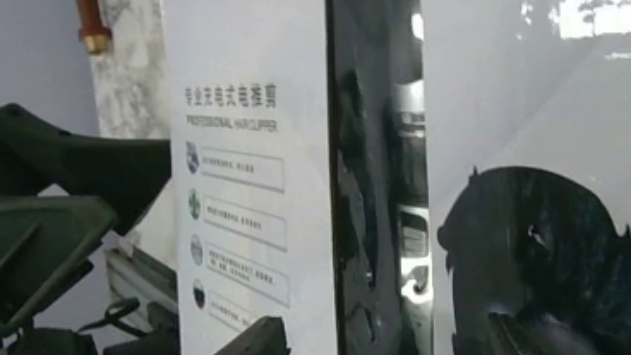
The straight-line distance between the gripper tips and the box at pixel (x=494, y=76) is two inches.
